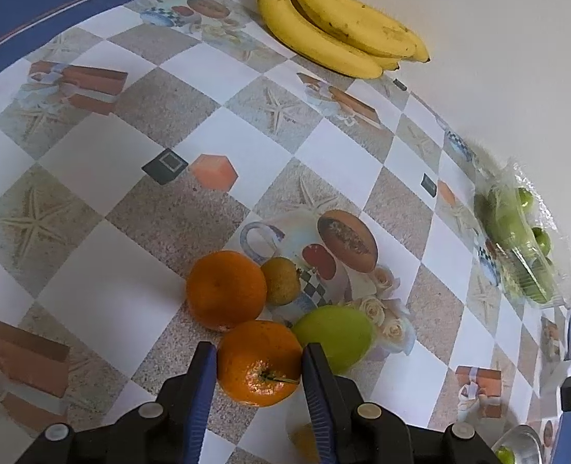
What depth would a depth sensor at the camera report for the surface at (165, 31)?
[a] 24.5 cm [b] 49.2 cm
[a] 24.5 cm

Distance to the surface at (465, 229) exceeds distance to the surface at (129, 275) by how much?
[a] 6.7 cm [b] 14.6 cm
[b] 14.6 cm

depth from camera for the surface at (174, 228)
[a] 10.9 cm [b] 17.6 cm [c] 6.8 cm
[b] 17.6 cm

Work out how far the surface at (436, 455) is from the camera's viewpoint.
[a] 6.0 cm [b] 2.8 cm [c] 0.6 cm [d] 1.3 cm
[a] 6.0 cm

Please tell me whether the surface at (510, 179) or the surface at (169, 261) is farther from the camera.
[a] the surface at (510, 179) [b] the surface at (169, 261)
[a] the surface at (510, 179)

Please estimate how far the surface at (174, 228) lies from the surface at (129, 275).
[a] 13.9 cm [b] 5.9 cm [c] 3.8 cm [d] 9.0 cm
[c] 3.8 cm

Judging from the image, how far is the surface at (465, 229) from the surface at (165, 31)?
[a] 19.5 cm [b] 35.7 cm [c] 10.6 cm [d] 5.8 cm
[b] 35.7 cm

